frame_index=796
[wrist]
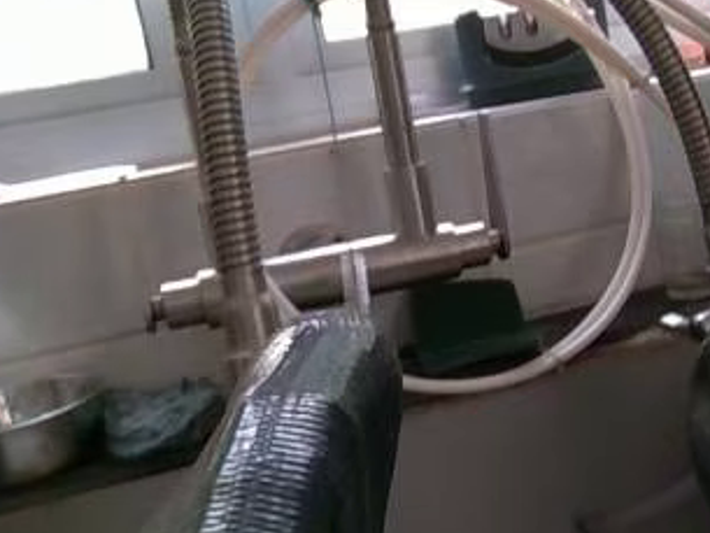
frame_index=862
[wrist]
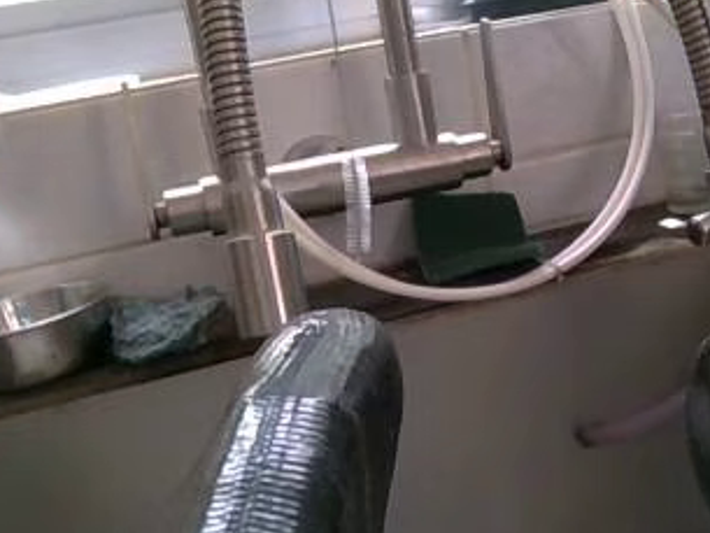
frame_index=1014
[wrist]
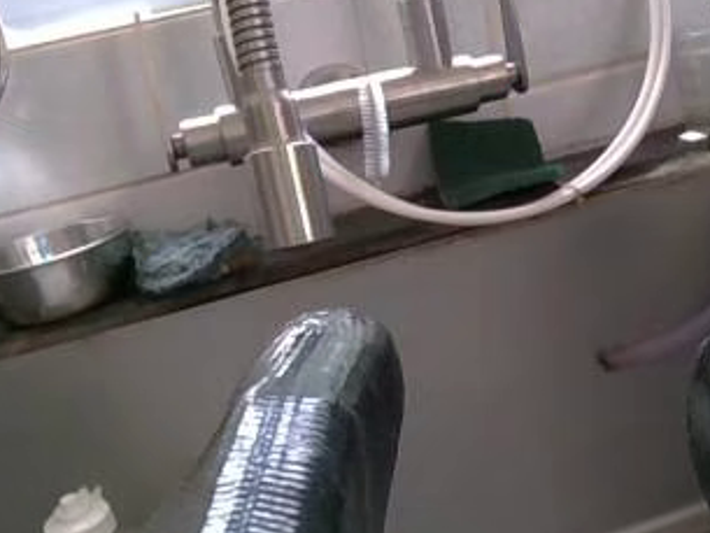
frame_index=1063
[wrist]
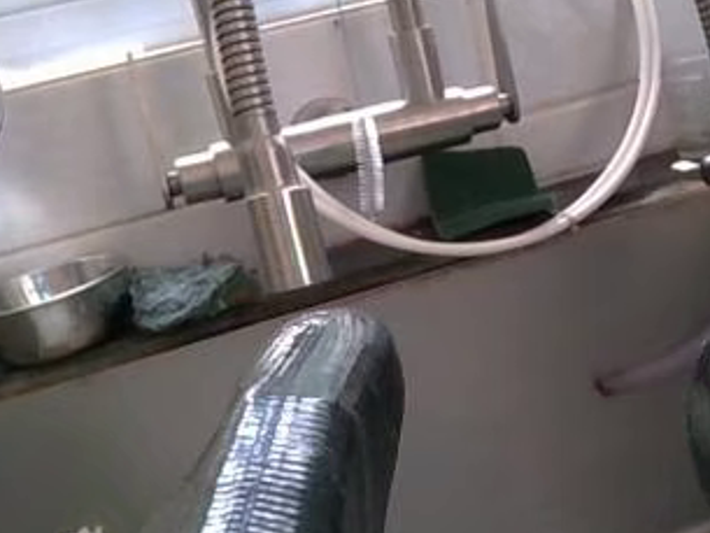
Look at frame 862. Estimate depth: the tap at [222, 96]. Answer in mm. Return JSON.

{"answer_mm": 311}

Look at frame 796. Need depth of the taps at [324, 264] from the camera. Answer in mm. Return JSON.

{"answer_mm": 477}

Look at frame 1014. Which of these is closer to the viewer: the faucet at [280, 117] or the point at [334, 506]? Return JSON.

{"answer": "point at [334, 506]"}

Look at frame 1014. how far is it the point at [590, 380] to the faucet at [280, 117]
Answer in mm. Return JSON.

{"answer_mm": 310}

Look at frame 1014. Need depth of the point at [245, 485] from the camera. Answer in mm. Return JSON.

{"answer_mm": 65}

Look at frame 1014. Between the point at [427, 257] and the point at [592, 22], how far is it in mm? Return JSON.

{"answer_mm": 179}

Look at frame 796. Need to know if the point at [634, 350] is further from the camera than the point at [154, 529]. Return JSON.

{"answer": true}

